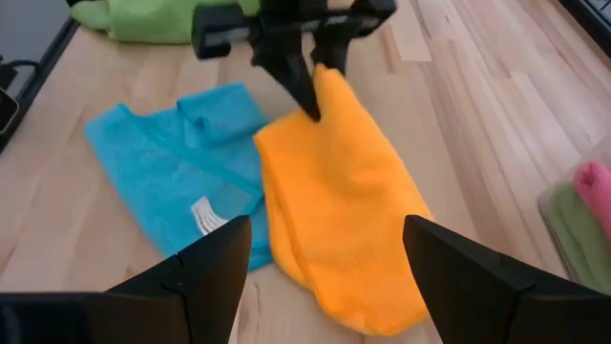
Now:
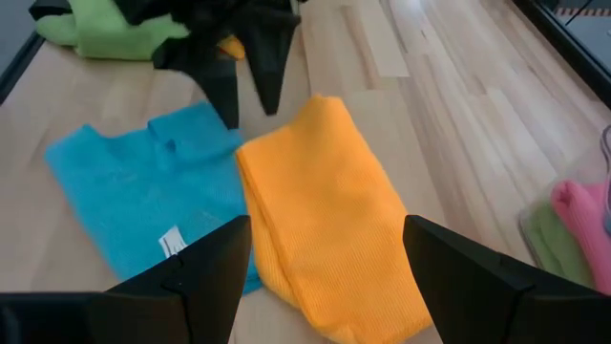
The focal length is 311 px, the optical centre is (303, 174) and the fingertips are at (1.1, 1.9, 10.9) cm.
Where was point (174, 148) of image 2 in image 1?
[202, 126]
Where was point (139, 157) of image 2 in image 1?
[169, 134]
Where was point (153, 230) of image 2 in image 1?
[184, 200]
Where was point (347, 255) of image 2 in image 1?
[359, 245]
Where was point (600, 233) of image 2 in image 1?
out of view
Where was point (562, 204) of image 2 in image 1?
[585, 186]
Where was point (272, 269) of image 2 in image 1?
[286, 255]
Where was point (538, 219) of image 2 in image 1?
[560, 201]
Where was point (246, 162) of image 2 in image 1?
[263, 148]
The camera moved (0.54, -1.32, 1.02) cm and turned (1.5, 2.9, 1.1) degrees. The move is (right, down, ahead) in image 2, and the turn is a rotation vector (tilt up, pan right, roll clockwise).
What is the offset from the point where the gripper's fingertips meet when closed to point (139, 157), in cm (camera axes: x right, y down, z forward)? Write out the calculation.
In image 1: (169, 134)
Lens distortion: small
Without the rotation = (169, 134) rotated by (-1.5, -2.9, -1.1) degrees = (150, 144)
Disparity in y = 144 - 157 = -13 px
Pixels from centre = 144 - 174 = -30 px
Depth = (focal length * move down - pixels from centre * move ahead) / disparity = (311 * (-1.32) - (-30) * 1.02) / (-13) = (-410.52 - (-30.6)) / (-13) = -379.92 / (-13) = 29.2 cm
Right of the camera = (x - centre x) * depth / focal length = (139 - 303) * 29.2 / 311 = -15.4 cm
Down from the camera = (y - centre y) * depth / focal length = (157 - 174) * 29.2 / 311 = -1.6 cm
Offset = (right, down, depth) - fingertips = (-15.4, -1.6, 29.2) - (1.1, 1.9, 10.9) = (-16.5, -3.5, 18.3) cm
Between the fingers? no
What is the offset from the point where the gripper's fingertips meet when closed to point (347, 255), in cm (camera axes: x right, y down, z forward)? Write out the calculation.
In image 1: (359, 245)
Lens distortion: small
Without the rotation = (359, 245) rotated by (-1.5, -2.9, -1.1) degrees = (345, 252)
Disparity in y = 252 - 255 = -3 px, too small to triangulate
Depth ~ 22.8 cm
Right of the camera = (x - centre x) * depth / focal length = (347 - 303) * 22.8 / 311 = 3.2 cm
Down from the camera = (y - centre y) * depth / focal length = (255 - 174) * 22.8 / 311 = 5.9 cm
Offset = (right, down, depth) - fingertips = (3.2, 5.9, 22.8) - (1.1, 1.9, 10.9) = (2.1, 4.0, 11.9) cm
Between the fingers? no
